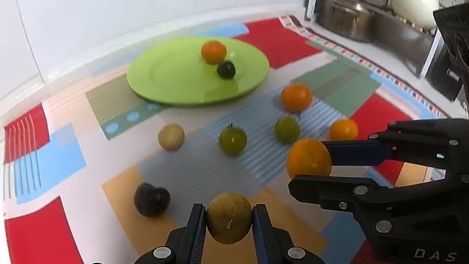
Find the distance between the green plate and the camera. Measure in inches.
13.0 inches
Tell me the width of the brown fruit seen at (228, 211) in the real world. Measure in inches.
0.9 inches
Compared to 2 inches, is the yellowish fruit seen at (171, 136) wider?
no
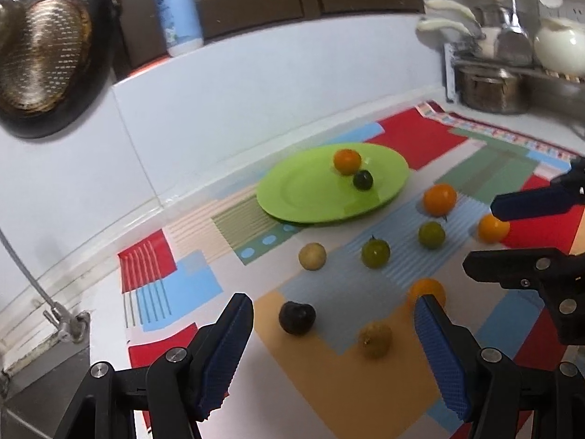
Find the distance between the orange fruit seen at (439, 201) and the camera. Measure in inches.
12.0 inches
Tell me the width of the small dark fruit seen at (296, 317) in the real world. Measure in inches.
1.2 inches
